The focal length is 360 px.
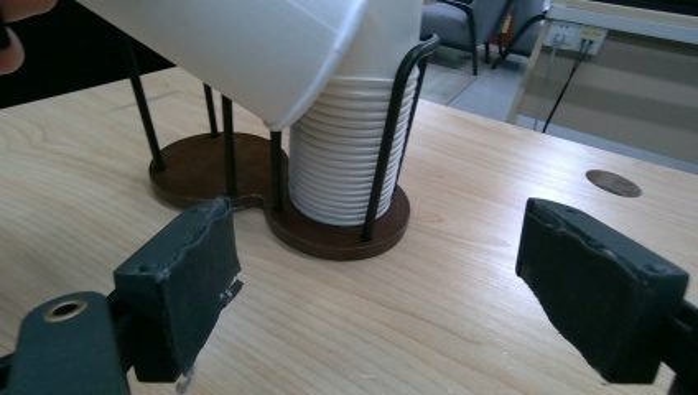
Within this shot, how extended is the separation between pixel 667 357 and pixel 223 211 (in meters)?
0.093

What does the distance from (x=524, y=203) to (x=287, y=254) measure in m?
0.210

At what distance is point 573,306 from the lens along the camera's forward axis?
0.246 ft

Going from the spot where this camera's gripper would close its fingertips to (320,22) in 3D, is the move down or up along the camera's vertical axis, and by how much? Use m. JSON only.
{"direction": "up", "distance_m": 0.061}

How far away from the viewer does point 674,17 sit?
1084 millimetres

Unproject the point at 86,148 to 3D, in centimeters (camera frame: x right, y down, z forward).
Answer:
(-22.4, -4.1, 30.5)

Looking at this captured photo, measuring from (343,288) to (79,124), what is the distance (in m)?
0.309

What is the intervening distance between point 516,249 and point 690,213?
205 mm

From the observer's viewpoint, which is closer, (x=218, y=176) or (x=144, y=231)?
(x=144, y=231)

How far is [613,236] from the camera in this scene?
72 millimetres

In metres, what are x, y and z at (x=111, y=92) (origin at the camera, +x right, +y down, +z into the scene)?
(-0.270, -0.119, 0.404)

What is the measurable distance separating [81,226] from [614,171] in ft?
1.581

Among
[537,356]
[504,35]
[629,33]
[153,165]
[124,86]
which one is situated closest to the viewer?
[537,356]

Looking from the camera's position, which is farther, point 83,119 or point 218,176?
point 83,119

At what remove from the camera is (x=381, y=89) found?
18.7 centimetres

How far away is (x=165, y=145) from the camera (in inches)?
12.71

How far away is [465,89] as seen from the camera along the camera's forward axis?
2.735 metres

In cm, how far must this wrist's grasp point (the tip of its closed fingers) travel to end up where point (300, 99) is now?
4.9

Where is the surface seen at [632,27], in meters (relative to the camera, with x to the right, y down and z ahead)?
(0.911, -0.544, 1.137)

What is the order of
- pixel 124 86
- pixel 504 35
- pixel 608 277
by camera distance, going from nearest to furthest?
pixel 608 277 < pixel 124 86 < pixel 504 35

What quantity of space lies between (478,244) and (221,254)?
21.4 cm

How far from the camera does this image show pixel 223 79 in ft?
0.411

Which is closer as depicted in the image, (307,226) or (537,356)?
(537,356)

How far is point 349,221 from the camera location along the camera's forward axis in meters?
0.236

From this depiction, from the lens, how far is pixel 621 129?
1294 millimetres

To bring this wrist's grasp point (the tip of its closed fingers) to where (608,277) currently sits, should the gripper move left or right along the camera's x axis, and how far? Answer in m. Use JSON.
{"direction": "right", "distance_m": 0.040}

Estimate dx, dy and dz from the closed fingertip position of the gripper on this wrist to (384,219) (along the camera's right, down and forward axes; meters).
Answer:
(0.016, 0.009, 0.137)
